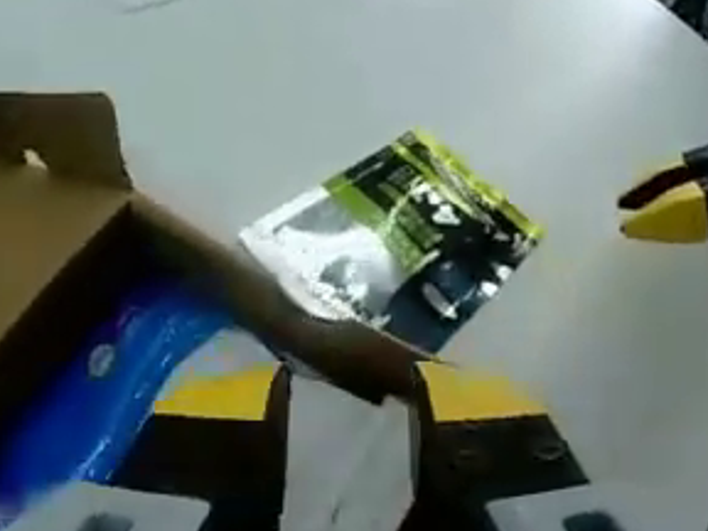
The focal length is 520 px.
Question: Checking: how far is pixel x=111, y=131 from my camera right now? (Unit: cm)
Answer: 16.8

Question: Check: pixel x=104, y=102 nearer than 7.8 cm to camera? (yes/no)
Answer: No

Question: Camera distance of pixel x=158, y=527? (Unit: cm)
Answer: 6.4

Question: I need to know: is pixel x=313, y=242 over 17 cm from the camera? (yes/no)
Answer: Yes

